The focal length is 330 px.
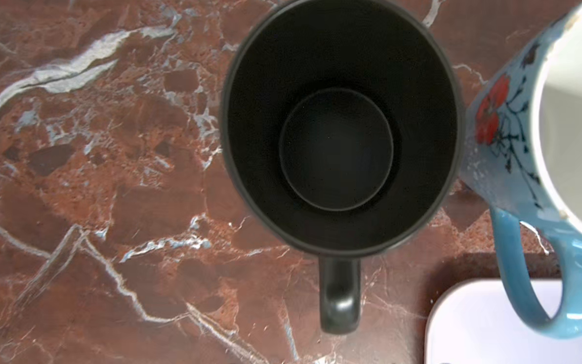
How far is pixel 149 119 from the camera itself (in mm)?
216

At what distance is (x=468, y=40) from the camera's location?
0.631 feet

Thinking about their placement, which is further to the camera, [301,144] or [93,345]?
[93,345]

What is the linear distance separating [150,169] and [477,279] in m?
0.21

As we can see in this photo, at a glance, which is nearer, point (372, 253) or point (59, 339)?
point (372, 253)

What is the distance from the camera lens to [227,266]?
21.0cm

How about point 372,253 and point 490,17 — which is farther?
point 490,17

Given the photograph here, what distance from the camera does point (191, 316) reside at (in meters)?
0.21

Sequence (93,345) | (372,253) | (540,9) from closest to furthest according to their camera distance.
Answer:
1. (372,253)
2. (540,9)
3. (93,345)

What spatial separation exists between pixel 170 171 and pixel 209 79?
2.27 inches

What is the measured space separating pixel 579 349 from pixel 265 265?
8.13 inches

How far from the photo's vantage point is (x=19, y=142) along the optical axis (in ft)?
0.74

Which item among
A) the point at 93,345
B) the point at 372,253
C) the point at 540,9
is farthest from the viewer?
the point at 93,345

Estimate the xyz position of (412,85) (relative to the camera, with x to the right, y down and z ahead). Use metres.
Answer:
(0.052, -0.038, 0.135)

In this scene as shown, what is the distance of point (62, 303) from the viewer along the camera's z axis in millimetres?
222

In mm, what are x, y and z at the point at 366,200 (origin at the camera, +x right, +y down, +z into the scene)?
(46, 10, 192)

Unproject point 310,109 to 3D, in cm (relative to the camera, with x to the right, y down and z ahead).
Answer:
(1.3, -4.0, 19.7)

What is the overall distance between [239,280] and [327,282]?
9.6cm

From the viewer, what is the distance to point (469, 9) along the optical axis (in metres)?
0.19

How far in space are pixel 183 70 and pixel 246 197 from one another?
0.433 ft

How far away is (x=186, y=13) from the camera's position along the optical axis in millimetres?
213

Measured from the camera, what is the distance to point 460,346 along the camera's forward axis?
0.618 feet

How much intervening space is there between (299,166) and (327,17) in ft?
0.30
